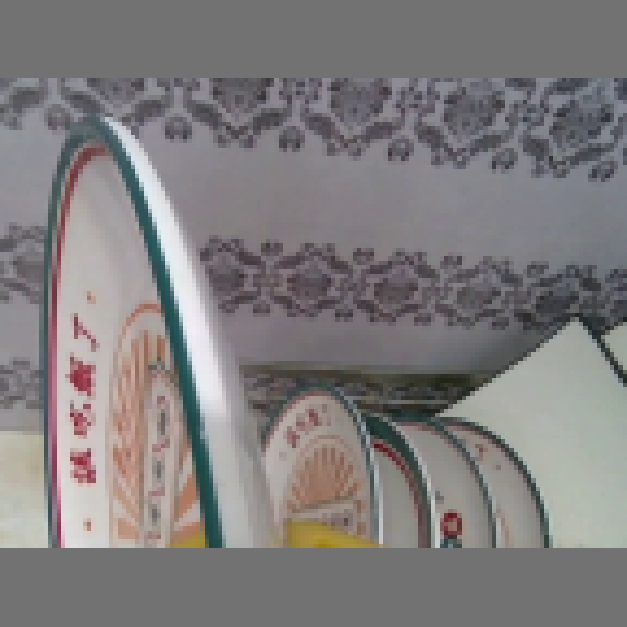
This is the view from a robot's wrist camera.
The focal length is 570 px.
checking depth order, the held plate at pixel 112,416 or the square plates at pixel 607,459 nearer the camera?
The held plate is closer to the camera.
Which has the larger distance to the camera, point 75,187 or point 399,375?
Point 399,375 is the farther one.
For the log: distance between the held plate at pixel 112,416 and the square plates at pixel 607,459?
That's roughly 0.293 m.
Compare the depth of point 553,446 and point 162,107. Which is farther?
Probably point 553,446.
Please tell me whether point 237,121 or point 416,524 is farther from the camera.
Point 416,524 is deeper.
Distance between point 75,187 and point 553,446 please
0.335 m or so.
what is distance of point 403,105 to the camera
Depth: 0.292 m.
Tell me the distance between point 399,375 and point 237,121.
Approximately 0.257 m.
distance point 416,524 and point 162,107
Approximately 0.270 m.
